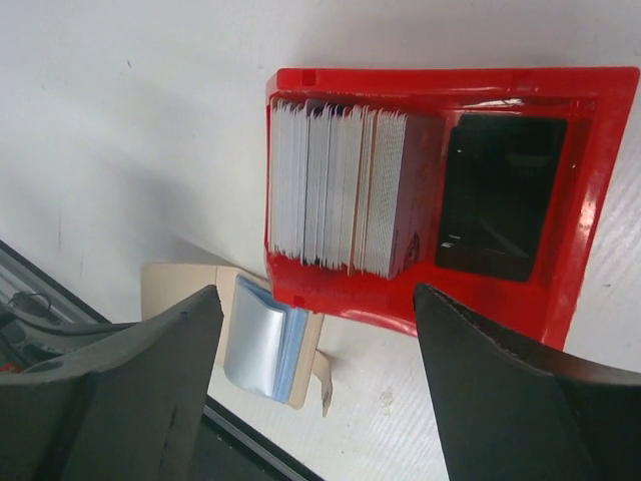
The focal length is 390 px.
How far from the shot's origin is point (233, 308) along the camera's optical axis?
34.2 cm

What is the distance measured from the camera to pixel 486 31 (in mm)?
209

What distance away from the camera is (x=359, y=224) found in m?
0.203

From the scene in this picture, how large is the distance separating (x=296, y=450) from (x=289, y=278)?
21.9 centimetres

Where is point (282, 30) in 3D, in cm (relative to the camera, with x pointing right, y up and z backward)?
(-2.6, 14.1, -26.2)

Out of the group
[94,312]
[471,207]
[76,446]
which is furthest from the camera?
[94,312]

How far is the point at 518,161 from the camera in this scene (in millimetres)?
215

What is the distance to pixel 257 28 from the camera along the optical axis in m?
0.269

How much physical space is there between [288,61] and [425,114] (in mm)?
114

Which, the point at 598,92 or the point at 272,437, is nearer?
the point at 598,92

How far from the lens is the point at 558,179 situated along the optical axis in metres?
0.208

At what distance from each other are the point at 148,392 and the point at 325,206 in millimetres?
138

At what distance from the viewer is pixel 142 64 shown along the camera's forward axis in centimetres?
32.3

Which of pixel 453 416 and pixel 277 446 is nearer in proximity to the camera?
pixel 453 416

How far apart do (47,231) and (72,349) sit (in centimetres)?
25.7

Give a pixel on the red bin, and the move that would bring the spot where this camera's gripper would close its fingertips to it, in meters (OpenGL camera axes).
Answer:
(591, 191), offset (0.106, 0.036, -0.001)

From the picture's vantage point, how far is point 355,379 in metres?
0.308

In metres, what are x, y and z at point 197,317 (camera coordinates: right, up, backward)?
(-0.038, -0.023, -0.119)
